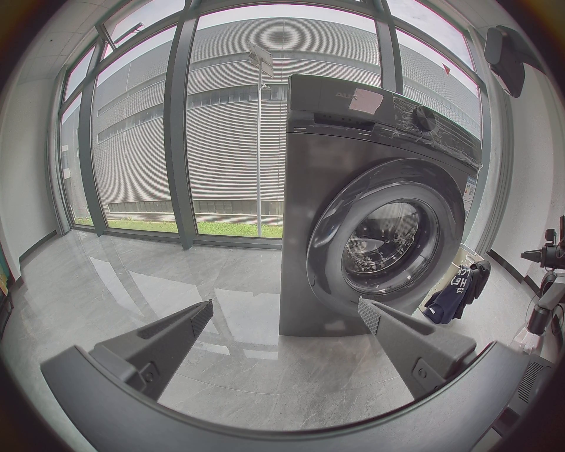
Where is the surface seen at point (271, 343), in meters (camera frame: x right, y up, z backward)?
(-0.046, -0.488, -0.540)

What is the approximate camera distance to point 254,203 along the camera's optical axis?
1.136 m

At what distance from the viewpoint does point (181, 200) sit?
39.83 inches

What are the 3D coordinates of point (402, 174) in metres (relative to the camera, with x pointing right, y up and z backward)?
(0.251, 0.108, -0.260)

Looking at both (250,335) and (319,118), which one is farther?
(250,335)

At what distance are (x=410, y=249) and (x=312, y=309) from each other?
1.273 feet

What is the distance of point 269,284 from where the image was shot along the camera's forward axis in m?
0.859

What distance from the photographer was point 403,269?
16.46 inches

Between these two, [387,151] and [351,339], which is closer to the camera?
[387,151]

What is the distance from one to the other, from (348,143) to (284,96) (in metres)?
0.874

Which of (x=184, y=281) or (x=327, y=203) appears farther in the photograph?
(x=184, y=281)

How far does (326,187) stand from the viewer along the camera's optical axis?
0.303m

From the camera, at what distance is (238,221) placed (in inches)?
47.55

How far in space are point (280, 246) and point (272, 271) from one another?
258mm

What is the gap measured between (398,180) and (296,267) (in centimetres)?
31.5

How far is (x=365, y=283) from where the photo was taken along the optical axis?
0.443 metres

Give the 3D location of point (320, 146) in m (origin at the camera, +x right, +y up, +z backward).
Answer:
(0.074, 0.152, -0.269)

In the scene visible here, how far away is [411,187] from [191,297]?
102.2cm

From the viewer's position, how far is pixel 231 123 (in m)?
0.895

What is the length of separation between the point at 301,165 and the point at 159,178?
1.339 m

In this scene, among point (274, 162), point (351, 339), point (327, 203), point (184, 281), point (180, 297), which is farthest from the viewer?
point (274, 162)

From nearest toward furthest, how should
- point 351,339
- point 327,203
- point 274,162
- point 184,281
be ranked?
point 327,203 < point 351,339 < point 184,281 < point 274,162

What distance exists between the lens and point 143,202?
114.1cm
